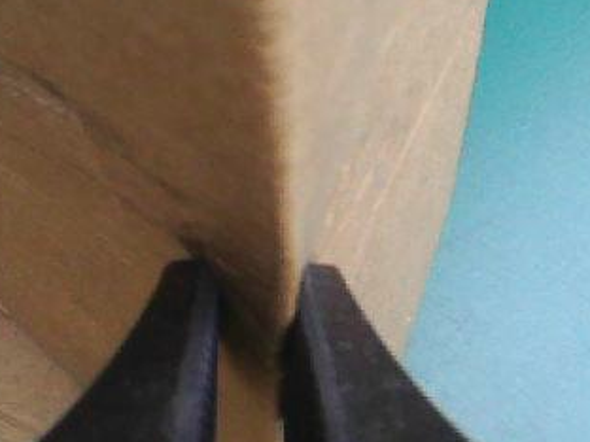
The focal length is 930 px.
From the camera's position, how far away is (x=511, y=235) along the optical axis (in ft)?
0.97

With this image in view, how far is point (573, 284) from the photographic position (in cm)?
29.1

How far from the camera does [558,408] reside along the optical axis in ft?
0.91

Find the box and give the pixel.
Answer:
(19, 16)

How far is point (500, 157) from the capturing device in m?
0.30

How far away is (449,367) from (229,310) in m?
0.16

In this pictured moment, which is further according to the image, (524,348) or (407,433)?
(524,348)

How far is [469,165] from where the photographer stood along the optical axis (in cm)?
30.3

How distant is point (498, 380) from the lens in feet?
0.92

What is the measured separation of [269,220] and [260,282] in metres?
0.01

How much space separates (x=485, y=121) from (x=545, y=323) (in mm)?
67

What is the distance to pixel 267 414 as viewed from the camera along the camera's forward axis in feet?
0.49

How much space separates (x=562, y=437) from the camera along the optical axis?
0.28 meters

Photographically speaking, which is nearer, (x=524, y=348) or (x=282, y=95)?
(x=282, y=95)

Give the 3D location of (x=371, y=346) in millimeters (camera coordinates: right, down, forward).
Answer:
(8, 13, 99)

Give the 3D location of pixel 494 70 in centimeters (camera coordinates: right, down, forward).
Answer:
(6.7, -5.1, 31.6)
